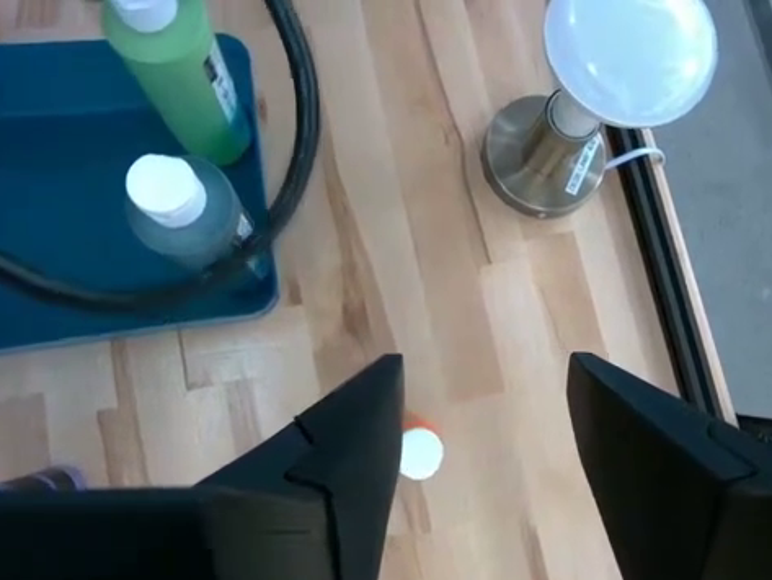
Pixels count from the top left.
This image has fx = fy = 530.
<question>How wide is the white bottle at (191, 223), so I know how far to open the claw?</question>
<answer>47 millimetres</answer>
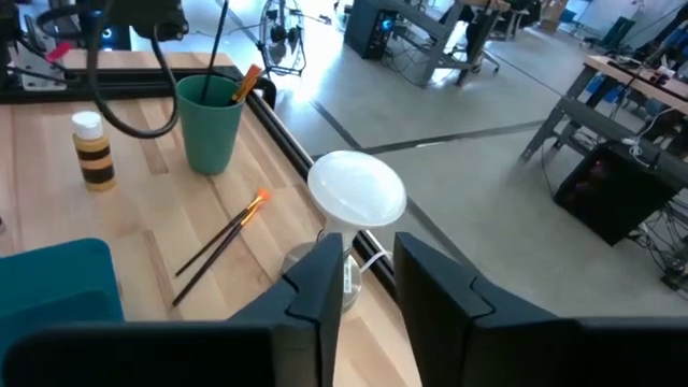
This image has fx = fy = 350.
<question>How wide is the green cup, so I know how far to open the claw?</question>
<answer>75 millimetres</answer>
